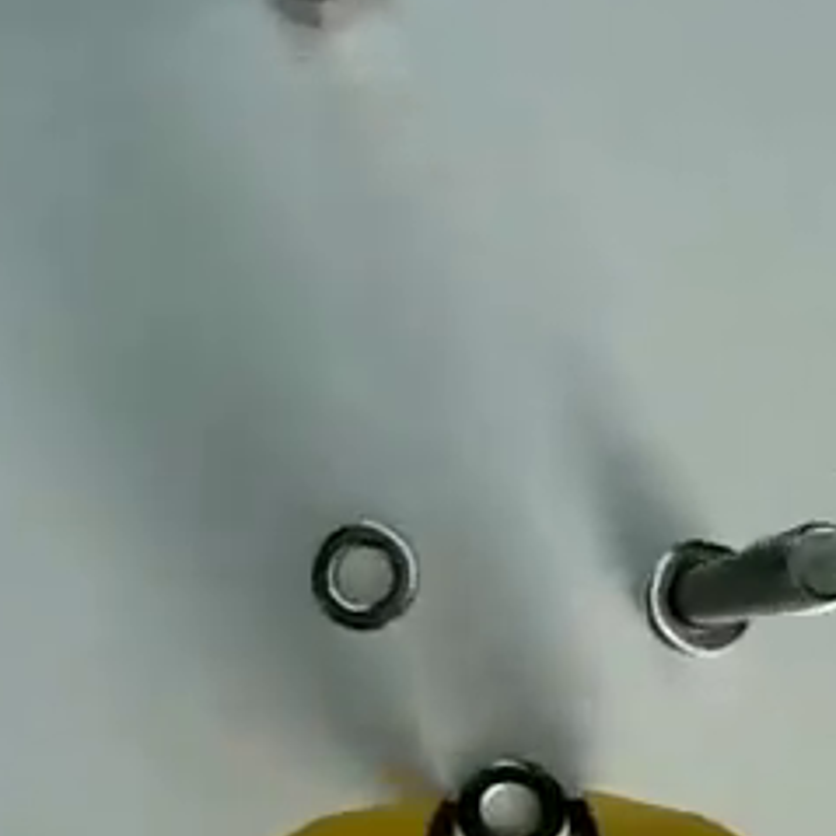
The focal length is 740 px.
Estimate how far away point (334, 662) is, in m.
0.125
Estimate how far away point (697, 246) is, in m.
0.143
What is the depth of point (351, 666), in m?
0.125
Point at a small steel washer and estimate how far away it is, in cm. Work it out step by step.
Pixel: (365, 536)
Opposite edges: (326, 537), (400, 612)
Apparent span = √((400 − 326)² + (612 − 537)²) = 105 px
True span ≈ 1.9 cm
Distance = focal length × true span / apparent span = 740 × 1.9 / 105 = 13.4 cm
